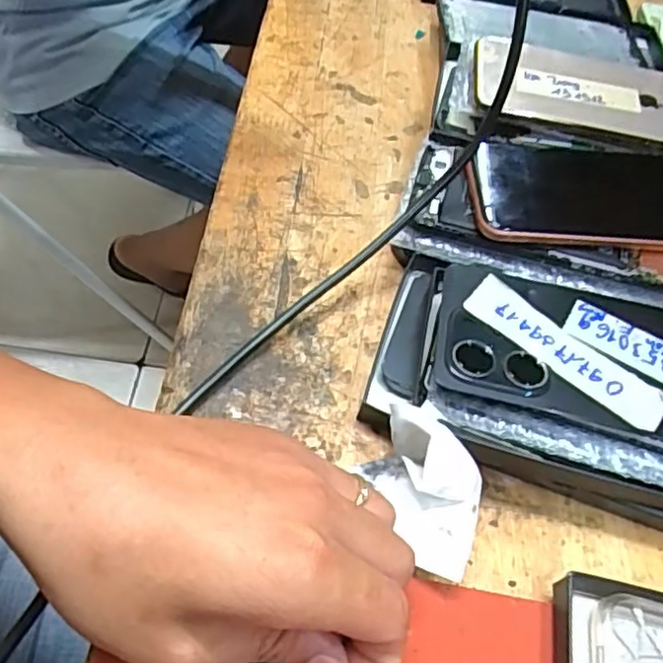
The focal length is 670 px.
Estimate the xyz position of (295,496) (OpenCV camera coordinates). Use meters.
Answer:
(-0.012, 0.053, 0.213)

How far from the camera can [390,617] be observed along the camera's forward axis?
8.54 inches

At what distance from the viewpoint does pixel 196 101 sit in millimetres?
719

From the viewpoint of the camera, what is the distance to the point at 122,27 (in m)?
0.711

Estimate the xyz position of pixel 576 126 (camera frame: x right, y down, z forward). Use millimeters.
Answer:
(143, -119, 392)

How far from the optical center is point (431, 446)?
27.4 centimetres

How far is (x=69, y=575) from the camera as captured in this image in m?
0.192

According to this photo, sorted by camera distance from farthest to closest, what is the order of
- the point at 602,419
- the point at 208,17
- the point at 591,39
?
1. the point at 208,17
2. the point at 591,39
3. the point at 602,419

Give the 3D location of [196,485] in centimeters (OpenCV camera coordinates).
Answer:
(-4.2, 4.8, 20.6)

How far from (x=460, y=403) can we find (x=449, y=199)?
12.1cm

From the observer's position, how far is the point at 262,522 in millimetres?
202

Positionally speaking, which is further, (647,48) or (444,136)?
(647,48)

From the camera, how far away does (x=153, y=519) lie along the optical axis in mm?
194

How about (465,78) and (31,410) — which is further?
(465,78)

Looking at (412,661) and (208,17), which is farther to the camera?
(208,17)

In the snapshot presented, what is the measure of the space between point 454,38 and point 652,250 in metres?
0.208

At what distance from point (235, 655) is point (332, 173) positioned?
27.9 centimetres

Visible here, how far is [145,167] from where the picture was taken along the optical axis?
2.470 ft

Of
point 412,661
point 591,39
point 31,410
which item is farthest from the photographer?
point 591,39

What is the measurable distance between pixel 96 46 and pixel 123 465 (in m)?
0.627

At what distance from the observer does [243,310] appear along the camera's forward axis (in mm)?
339

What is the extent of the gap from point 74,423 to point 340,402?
0.138 metres

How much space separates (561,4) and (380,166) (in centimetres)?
24.8
